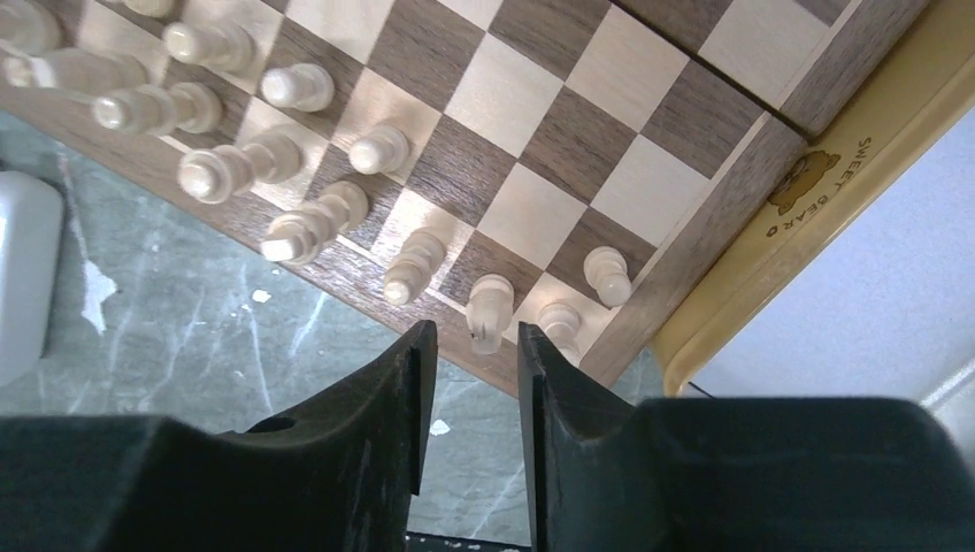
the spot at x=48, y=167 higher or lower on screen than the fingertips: Higher.
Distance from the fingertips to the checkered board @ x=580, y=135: 0.079 meters.
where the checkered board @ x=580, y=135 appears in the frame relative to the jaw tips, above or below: Above.
